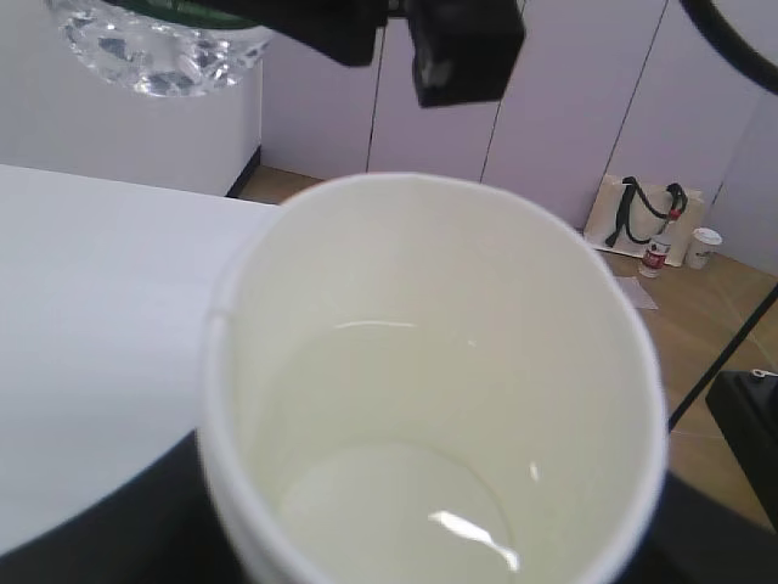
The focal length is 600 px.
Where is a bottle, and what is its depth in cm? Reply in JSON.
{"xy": [658, 250], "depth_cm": 200.7}
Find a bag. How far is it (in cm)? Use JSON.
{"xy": [627, 213], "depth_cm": 202.1}
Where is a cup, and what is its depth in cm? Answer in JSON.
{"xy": [706, 240], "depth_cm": 201.0}
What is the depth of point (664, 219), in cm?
201.1
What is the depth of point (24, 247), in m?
0.392
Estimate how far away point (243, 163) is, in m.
1.903
